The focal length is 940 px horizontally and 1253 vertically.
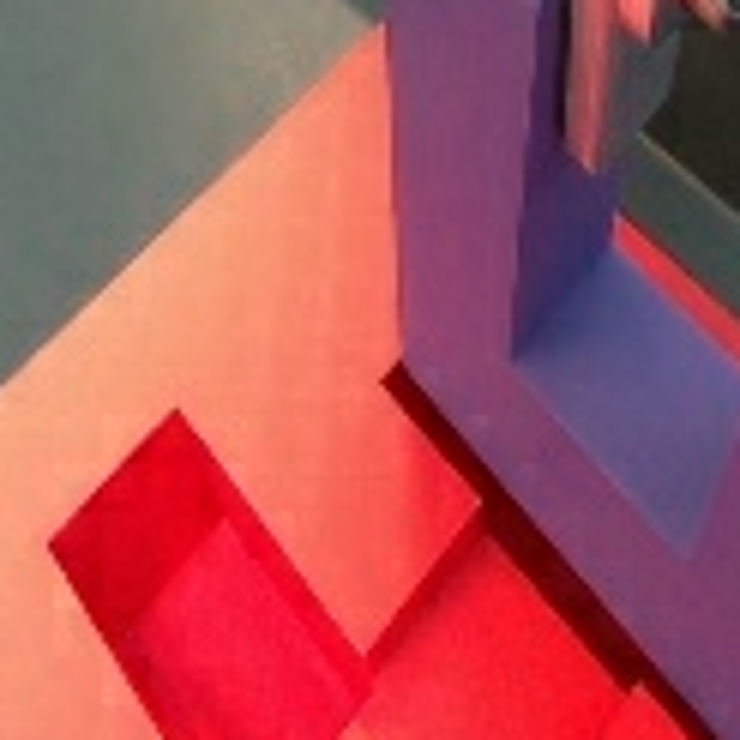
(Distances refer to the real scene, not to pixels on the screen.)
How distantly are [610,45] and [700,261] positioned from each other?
167 mm

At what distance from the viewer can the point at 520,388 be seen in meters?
0.180

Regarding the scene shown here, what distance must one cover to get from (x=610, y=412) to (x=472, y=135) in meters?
0.052

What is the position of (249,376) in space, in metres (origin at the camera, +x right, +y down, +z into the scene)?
(-0.027, 0.000, 0.217)

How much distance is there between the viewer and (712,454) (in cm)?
16.7

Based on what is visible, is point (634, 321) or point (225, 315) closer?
point (634, 321)

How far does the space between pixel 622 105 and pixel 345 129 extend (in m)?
0.119

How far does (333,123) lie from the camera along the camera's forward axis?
0.244m

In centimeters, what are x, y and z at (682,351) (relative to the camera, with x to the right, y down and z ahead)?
(6.0, -0.3, 17.6)

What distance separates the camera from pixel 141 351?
22.3 cm

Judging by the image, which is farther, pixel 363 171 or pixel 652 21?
pixel 363 171

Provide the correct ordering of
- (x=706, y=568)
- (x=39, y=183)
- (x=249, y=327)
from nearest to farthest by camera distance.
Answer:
(x=706, y=568), (x=249, y=327), (x=39, y=183)

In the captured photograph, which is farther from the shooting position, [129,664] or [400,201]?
[129,664]

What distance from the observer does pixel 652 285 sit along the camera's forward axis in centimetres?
18.2

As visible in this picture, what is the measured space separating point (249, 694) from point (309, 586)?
48mm

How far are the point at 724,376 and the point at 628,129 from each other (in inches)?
2.04

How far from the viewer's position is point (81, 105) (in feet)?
1.082

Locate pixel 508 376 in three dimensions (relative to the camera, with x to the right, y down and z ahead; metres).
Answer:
(0.027, 0.001, 0.180)

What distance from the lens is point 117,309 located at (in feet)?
0.750

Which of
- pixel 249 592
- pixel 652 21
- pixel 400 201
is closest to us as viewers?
pixel 652 21

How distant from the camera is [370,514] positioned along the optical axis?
0.201 metres

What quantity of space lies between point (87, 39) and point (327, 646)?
204 mm

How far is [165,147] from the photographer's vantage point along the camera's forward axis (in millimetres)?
318
